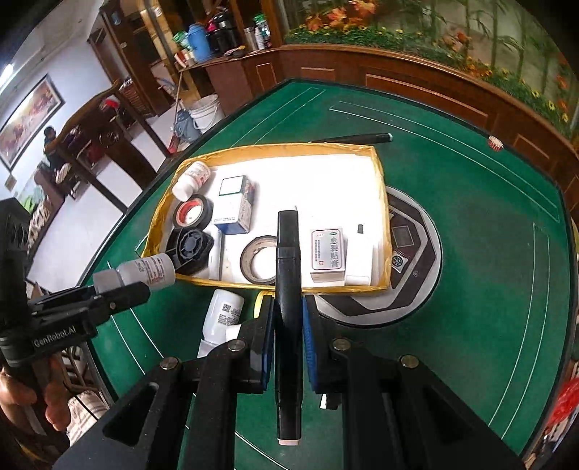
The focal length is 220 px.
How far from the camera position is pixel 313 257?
209 millimetres

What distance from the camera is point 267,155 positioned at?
29.6 cm

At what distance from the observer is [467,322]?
0.176 meters

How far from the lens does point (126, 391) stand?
7.77 inches

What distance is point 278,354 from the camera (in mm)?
105

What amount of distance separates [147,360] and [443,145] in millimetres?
588

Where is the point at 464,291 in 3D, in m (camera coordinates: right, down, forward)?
(0.203, 0.056, 0.193)

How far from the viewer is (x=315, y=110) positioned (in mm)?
417

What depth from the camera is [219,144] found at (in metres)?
0.416

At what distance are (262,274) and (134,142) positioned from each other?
3.461 metres

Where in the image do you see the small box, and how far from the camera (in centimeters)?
[327,255], 20.6 centimeters

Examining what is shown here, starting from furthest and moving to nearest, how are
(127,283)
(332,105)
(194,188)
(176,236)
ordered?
(332,105) > (194,188) > (176,236) > (127,283)

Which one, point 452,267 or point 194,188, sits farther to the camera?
point 194,188

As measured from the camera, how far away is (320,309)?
22.1 centimetres

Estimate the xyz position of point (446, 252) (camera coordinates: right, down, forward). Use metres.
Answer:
(0.191, 0.012, 0.220)

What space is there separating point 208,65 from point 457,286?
71.82 inches

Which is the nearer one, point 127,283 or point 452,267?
point 127,283

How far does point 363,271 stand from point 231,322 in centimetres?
13.4
